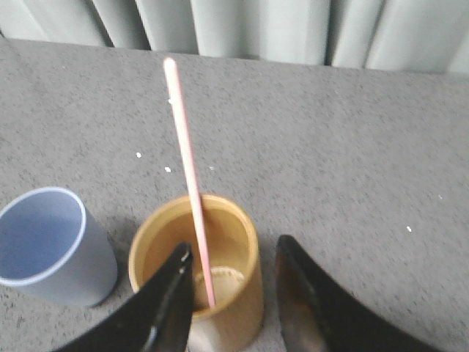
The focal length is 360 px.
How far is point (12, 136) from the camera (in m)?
0.49
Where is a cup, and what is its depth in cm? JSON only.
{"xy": [54, 269], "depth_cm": 25.3}
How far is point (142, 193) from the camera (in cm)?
41.0
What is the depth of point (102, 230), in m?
0.31
